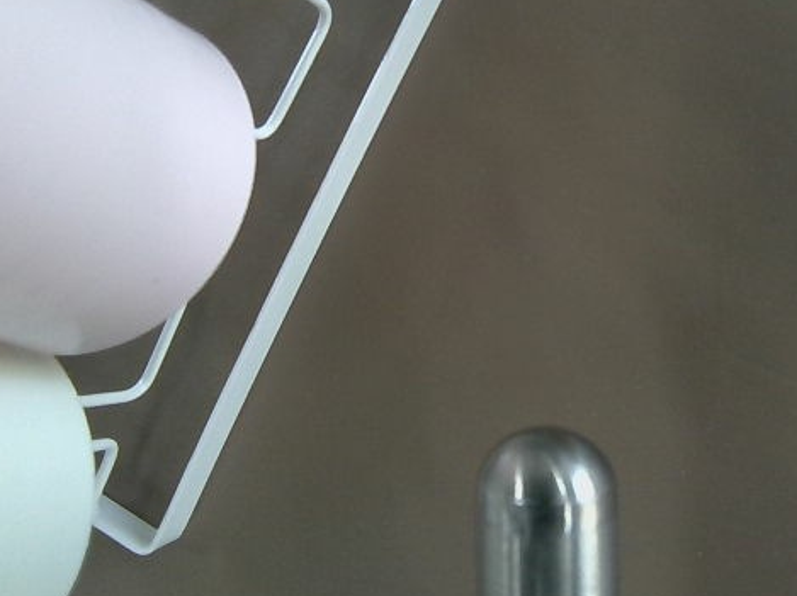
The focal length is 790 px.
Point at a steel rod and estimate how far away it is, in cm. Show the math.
Position in the image: (544, 523)
Opposite edges: (480, 544), (614, 544)
Size in pixels = 614 - 480 = 134 px
Actual size ~ 2.0 cm
Distance = focal length * actual size / size in pixels = 790 * 2.0 / 134 = 11.8 cm
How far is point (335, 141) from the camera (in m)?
0.241
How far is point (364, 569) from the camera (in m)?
0.233
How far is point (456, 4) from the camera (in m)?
0.234
